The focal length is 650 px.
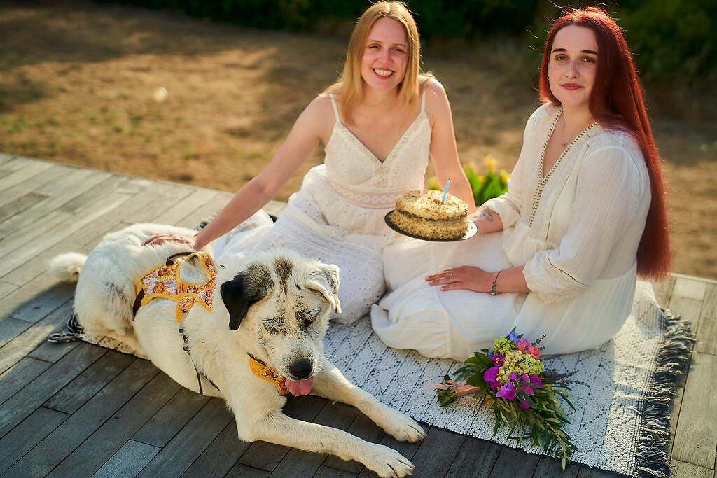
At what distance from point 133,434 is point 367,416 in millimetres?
1235

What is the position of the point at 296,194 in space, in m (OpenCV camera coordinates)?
(-0.45, -0.32, 4.73)

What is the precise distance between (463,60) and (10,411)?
928cm

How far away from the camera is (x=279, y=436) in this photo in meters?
3.22

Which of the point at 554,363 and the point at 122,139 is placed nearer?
the point at 554,363

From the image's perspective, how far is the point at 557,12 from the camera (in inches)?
388

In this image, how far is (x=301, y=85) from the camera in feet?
33.0

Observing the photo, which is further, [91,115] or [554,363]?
[91,115]

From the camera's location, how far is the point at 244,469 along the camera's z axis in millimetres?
3229

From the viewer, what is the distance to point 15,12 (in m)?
12.5

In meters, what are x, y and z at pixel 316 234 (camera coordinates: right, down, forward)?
(-0.29, -0.03, 4.52)

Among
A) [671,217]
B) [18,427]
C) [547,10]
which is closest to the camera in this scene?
[18,427]

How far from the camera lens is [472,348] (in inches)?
150

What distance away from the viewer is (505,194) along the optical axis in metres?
4.21

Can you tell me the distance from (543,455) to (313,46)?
9.65 meters

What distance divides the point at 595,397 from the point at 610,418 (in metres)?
0.16

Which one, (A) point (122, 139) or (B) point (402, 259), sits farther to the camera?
(A) point (122, 139)

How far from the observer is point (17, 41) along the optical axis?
11.1 m

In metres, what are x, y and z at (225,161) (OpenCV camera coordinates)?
(-1.63, -0.95, 8.01)

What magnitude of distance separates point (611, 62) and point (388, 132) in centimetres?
154

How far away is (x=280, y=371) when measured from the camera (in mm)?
3023

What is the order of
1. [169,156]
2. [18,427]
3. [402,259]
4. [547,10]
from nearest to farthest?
[18,427], [402,259], [169,156], [547,10]

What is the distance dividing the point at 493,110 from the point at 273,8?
5.46m
